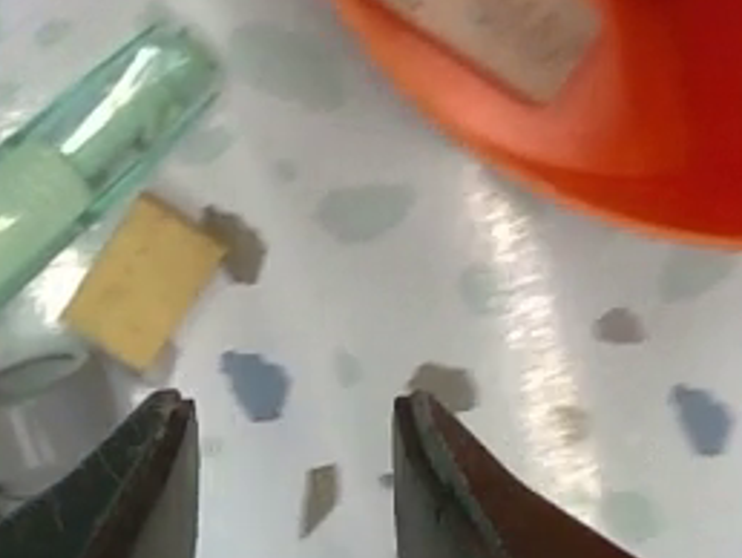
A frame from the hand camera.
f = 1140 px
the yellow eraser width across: 0.022 m
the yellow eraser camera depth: 0.238 m
